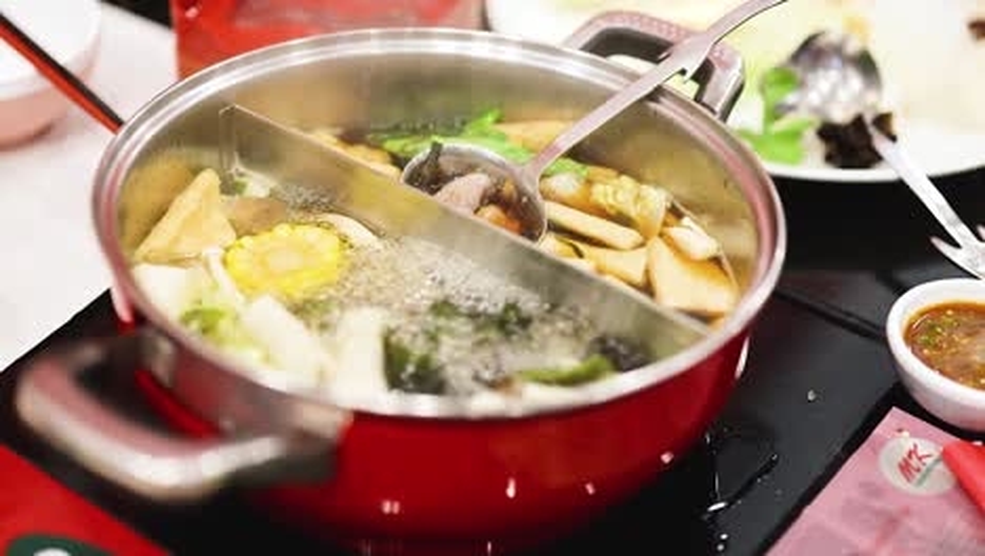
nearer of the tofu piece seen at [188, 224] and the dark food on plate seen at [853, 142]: the tofu piece
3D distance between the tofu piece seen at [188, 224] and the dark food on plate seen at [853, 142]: 0.354 m
